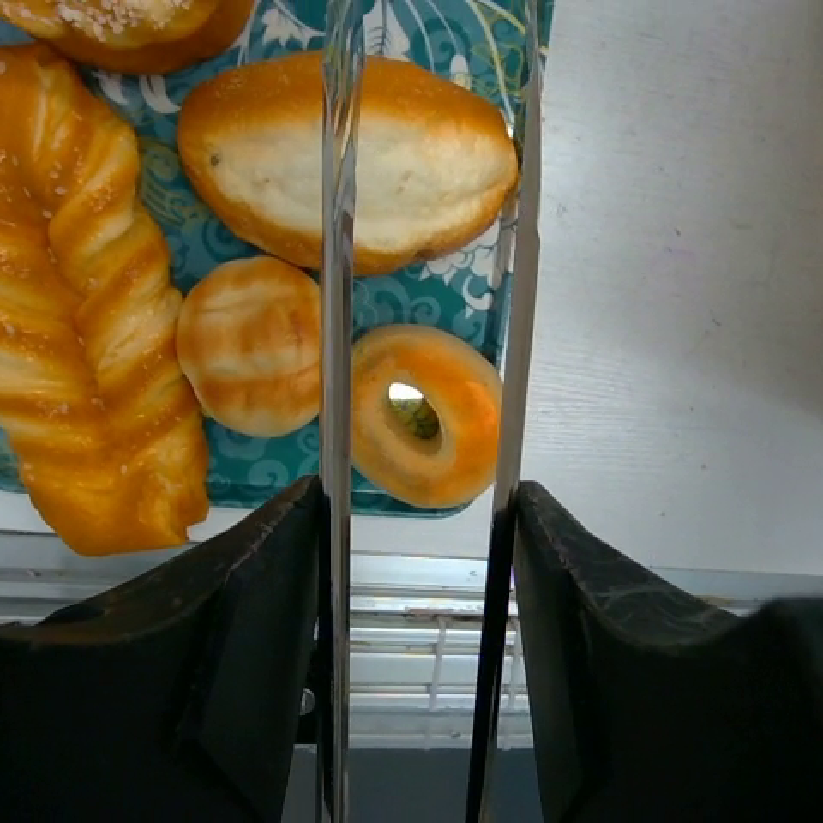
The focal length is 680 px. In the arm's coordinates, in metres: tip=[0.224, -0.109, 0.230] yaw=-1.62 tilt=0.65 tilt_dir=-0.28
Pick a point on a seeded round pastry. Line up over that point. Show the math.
Seeded round pastry: pixel (115, 35)
Spot straight below the gripper: (370, 359)
Error right in the picture ≈ -0.088 m
Error up in the picture ≈ 0.126 m
Picture right, in the arm's axes = (cos(yaw), sin(yaw)) = (cos(-1.62), sin(-1.62)) = (-0.049, -0.999)
Picture up, in the arm's axes = (-sin(yaw), cos(yaw)) = (0.999, -0.049)
Move = error right · picture right + error up · picture up = -0.088 · (-0.049, -0.999) + 0.126 · (0.999, -0.049) = (0.130, 0.082) m
Target = tip + move = (0.224, -0.109) + (0.130, 0.082) = (0.354, -0.027) m
Distance to move = √(0.130² + 0.082²) = 0.154 m
Lined up already (within 0.02 m)? 0.154 ≥ 0.02, so no
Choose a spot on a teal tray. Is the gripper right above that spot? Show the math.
Teal tray: pixel (468, 42)
Spot straight below the gripper: (370, 359)
Error right in the picture ≈ 0.053 m
Error up in the picture ≈ 0.147 m
Picture right, in the arm's axes = (cos(yaw), sin(yaw)) = (cos(-1.62), sin(-1.62)) = (-0.049, -0.999)
Picture up, in the arm's axes = (-sin(yaw), cos(yaw)) = (0.999, -0.049)
Move = error right · picture right + error up · picture up = 0.053 · (-0.049, -0.999) + 0.147 · (0.999, -0.049) = (0.144, -0.060) m
Target = tip + move = (0.224, -0.109) + (0.144, -0.060) = (0.368, -0.169) m
Distance to move = √(0.144² + (-0.060)²) = 0.156 m
Lined up (within 0.02 m)? 0.156 ≥ 0.02, so no
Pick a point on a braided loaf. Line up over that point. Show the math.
Braided loaf: pixel (66, 299)
Spot straight below the gripper: (370, 359)
Error right in the picture ≈ -0.136 m
Error up in the picture ≈ 0.030 m
Picture right, in the arm's axes = (cos(yaw), sin(yaw)) = (cos(-1.62), sin(-1.62)) = (-0.049, -0.999)
Picture up, in the arm's axes = (-sin(yaw), cos(yaw)) = (0.999, -0.049)
Move = error right · picture right + error up · picture up = -0.136 · (-0.049, -0.999) + 0.030 · (0.999, -0.049) = (0.037, 0.134) m
Target = tip + move = (0.224, -0.109) + (0.037, 0.134) = (0.261, 0.025) m
Distance to move = √(0.037² + 0.134²) = 0.139 m
Lined up already (within 0.02 m)? 0.139 ≥ 0.02, so no
